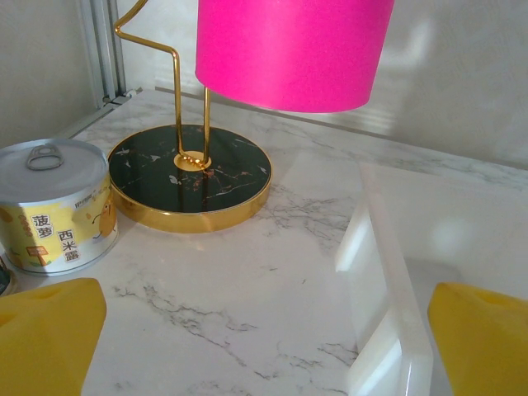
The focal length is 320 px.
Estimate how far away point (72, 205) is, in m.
0.19
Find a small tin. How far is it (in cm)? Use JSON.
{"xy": [58, 209], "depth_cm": 18.9}
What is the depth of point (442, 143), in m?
0.47
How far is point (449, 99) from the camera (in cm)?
42.5
